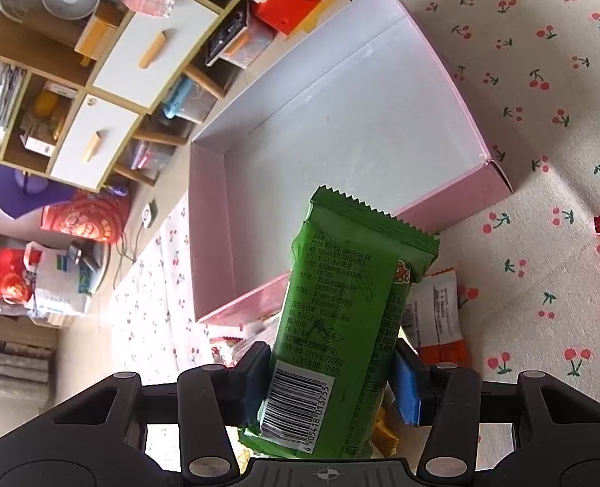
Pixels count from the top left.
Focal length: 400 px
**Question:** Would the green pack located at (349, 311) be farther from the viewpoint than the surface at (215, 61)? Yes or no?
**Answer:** no

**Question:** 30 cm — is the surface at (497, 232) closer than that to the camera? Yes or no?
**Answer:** yes

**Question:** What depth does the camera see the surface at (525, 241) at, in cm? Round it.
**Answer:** The camera is 19 cm from the surface at (525, 241).

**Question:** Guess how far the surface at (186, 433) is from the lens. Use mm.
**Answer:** It's 66 mm away.

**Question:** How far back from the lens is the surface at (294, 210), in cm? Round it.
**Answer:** 33 cm from the camera.

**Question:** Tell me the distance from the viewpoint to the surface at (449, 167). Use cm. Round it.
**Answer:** I'd estimate 24 cm.

